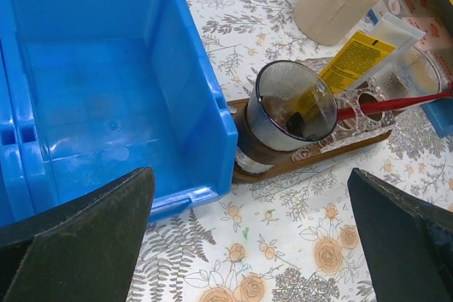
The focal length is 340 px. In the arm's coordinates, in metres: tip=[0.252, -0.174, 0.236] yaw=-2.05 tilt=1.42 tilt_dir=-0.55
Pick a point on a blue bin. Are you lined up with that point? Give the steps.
Blue bin: at (114, 88)
Where the gripper would land, going straight down: (155, 257)
Gap right in the picture ≈ -0.074 m
Gap up in the picture ≈ 0.170 m
Picture right, in the arm's axes = (cos(yaw), sin(yaw)) = (cos(-2.05), sin(-2.05)) = (-0.461, -0.887)
Picture up, in the arm's axes = (-sin(yaw), cos(yaw)) = (0.887, -0.461)
Move = gap right · picture right + gap up · picture up = -0.074 · (-0.461, -0.887) + 0.170 · (0.887, -0.461) = (0.185, -0.013) m
New position = tip + move = (0.252, -0.174) + (0.185, -0.013) = (0.437, -0.187) m
Length of the move = √(0.185² + (-0.013)²) = 0.185 m
Lined up (within 0.02 m)? 0.185 ≥ 0.02, so no
